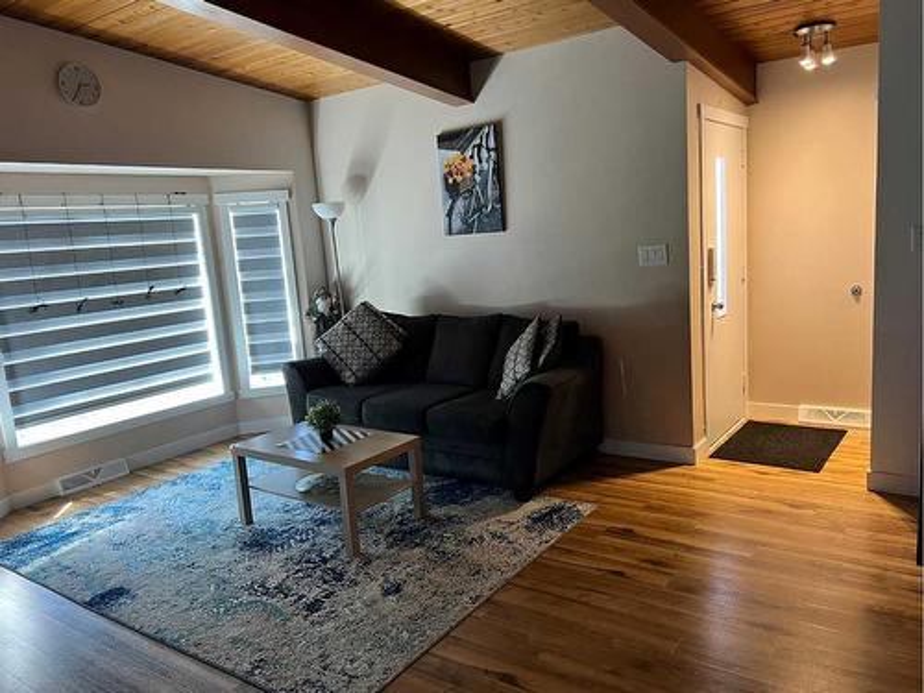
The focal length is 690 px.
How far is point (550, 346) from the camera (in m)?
4.043
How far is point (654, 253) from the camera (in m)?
4.016
